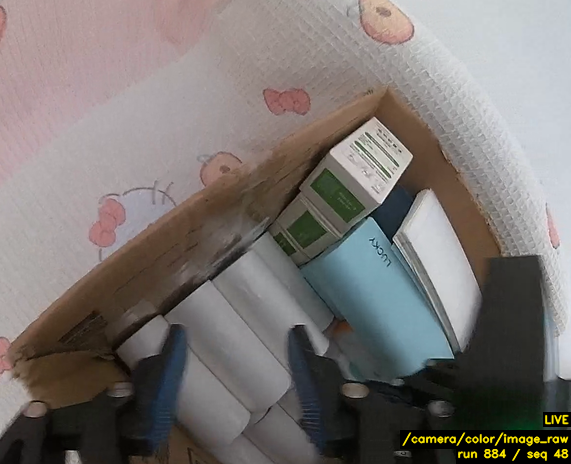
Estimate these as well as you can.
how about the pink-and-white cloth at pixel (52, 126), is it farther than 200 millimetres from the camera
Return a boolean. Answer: true
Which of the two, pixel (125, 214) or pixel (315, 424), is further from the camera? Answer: pixel (125, 214)
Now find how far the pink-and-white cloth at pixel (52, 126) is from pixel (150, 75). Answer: 151 millimetres
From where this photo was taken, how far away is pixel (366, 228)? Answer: 223 millimetres
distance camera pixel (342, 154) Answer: 196 millimetres
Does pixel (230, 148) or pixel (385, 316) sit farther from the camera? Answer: pixel (230, 148)
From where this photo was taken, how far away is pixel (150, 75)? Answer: 345 millimetres
